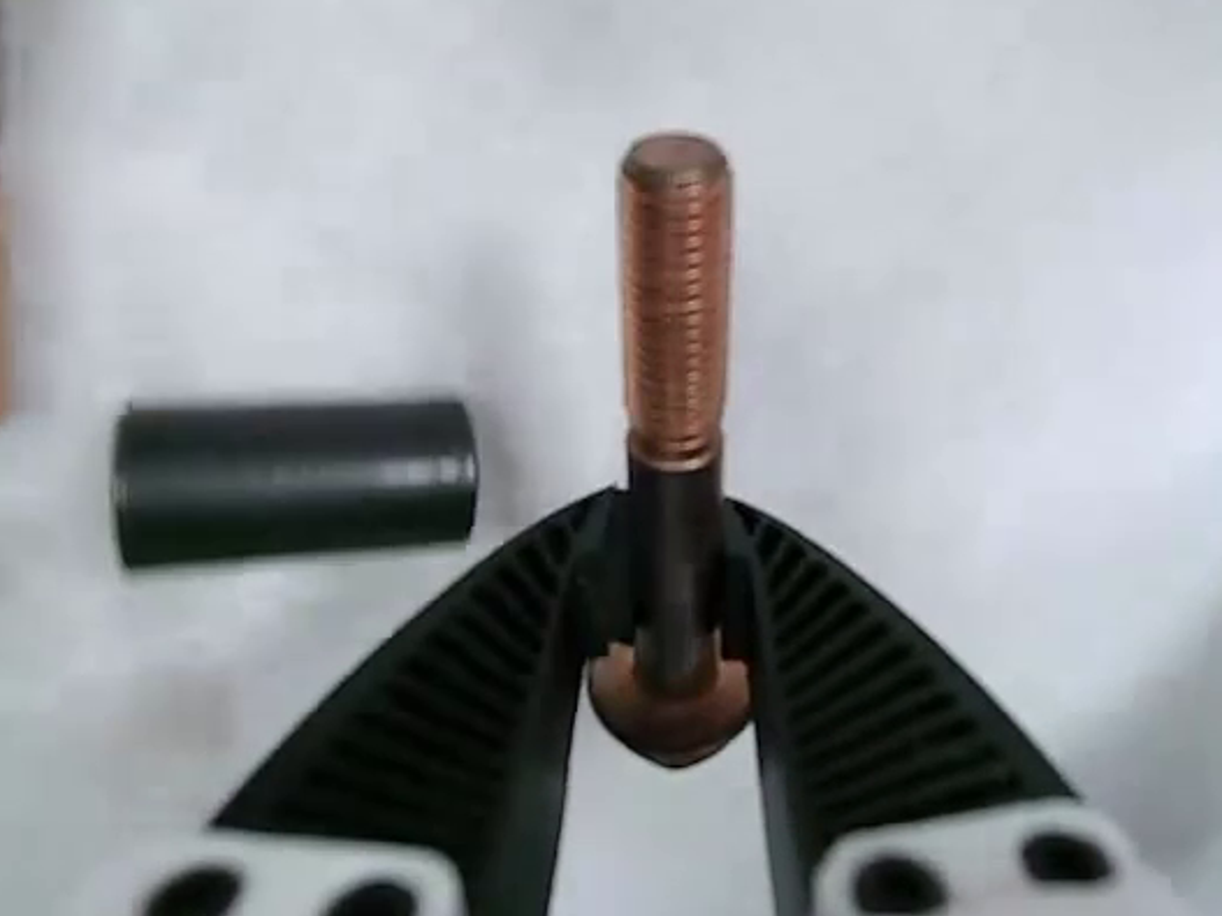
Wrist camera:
Edge to edge, the loose black sleeve spans 1.7 cm.
The distance of the loose black sleeve located at (297,478) from the copper bolt located at (675,297) is about 4.8 cm.
